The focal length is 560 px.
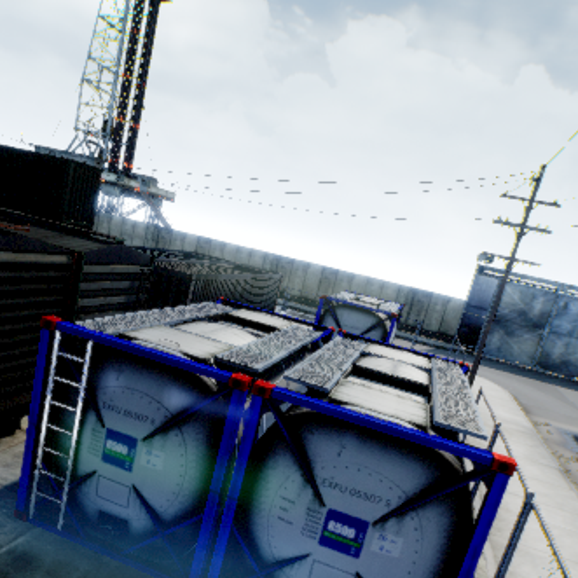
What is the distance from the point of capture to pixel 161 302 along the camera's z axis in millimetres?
18173

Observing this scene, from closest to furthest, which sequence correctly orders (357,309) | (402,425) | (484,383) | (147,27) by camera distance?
1. (402,425)
2. (357,309)
3. (484,383)
4. (147,27)

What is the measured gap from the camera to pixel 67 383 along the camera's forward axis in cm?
736

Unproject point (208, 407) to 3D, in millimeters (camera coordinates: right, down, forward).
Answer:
(-1036, 1544, 6921)

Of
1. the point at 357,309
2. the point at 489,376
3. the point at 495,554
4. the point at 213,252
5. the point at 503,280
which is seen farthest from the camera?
the point at 213,252

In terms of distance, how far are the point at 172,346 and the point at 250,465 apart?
6.43ft

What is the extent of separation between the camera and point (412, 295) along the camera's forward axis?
4419 cm

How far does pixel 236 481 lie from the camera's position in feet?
21.8

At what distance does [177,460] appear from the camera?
688 centimetres

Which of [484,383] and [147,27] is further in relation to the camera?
[147,27]

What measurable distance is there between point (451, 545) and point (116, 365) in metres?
4.67

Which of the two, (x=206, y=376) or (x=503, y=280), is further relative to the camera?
(x=503, y=280)

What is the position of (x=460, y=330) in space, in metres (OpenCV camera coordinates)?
(12.63, 3.50, 43.34)

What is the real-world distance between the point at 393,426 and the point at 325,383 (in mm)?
1607

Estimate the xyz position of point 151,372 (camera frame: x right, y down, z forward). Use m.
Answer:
(-1.81, 1.12, 7.05)

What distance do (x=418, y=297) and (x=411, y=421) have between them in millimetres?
38222

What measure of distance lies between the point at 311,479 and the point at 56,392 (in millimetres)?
3760

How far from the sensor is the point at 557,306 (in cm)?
4200

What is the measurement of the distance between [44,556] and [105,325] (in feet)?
10.7

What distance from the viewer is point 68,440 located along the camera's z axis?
7257 millimetres

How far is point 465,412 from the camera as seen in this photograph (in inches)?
314

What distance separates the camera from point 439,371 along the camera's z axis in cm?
1102

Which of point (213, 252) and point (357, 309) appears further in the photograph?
point (213, 252)
